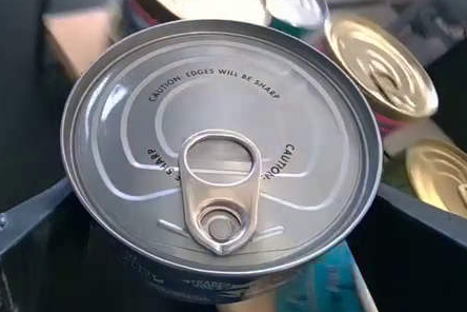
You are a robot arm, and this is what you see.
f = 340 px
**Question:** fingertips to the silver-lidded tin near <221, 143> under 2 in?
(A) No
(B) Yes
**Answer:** (B) Yes

